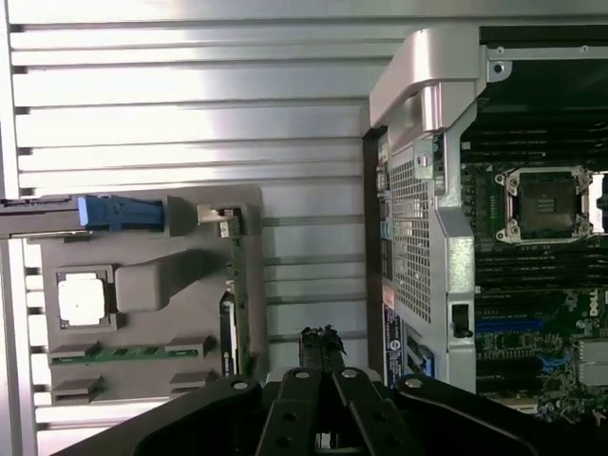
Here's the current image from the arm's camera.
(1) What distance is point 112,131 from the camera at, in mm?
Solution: About 372 mm
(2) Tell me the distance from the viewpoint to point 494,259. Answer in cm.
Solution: About 36.5 cm
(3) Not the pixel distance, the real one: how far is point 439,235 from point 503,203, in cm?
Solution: About 18.4 cm
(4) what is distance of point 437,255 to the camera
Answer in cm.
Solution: About 22.6 cm
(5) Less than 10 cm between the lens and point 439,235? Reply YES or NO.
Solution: NO
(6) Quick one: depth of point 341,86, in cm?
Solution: About 37.5 cm
